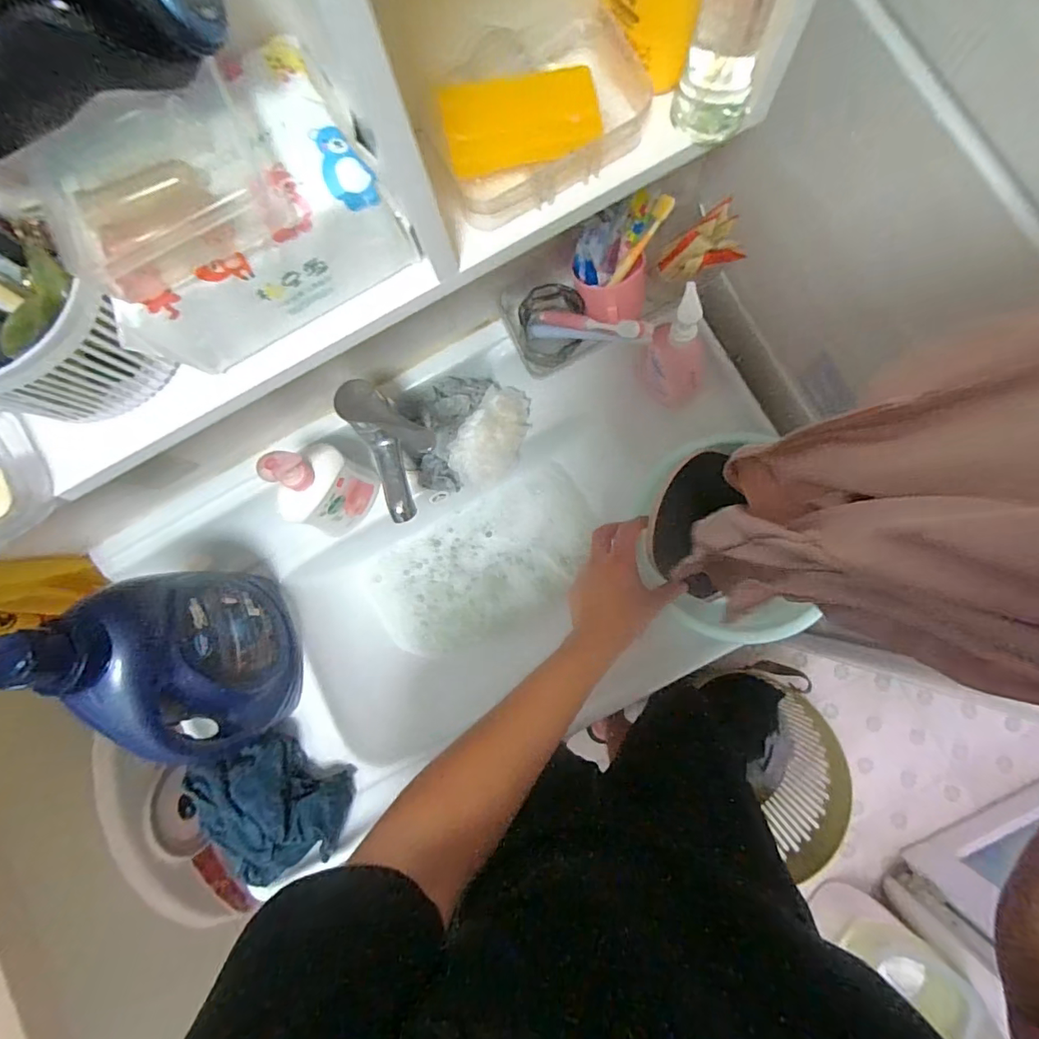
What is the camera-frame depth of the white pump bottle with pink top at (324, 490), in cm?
59.1
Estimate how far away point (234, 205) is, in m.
0.237
